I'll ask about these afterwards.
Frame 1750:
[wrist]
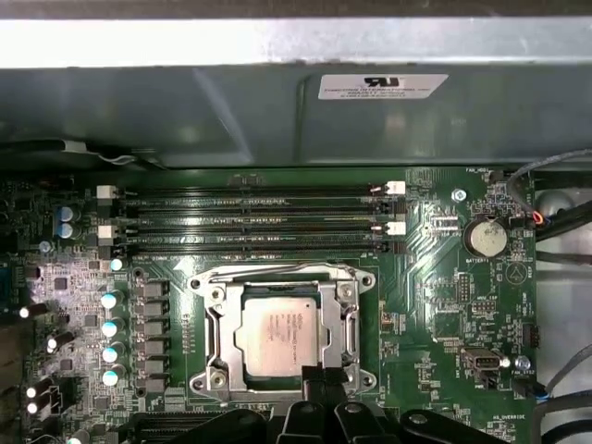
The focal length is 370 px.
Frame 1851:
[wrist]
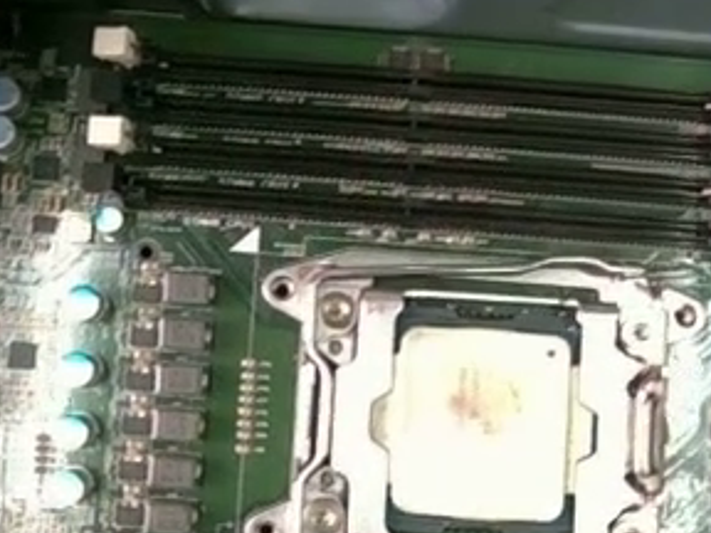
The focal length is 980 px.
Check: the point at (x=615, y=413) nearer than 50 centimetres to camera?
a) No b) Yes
b)
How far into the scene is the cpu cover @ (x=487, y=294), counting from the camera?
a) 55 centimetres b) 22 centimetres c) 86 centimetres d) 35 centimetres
b)
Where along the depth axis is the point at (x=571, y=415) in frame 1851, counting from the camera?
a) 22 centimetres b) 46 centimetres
a)
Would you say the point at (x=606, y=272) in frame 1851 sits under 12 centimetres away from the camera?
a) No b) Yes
a)
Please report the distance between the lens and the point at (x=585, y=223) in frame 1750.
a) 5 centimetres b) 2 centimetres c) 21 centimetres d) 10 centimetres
c)
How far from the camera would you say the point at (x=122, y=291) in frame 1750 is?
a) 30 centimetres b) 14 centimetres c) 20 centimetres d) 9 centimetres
c)
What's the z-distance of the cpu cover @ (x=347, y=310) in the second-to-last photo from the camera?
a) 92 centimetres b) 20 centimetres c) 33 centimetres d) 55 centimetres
b)
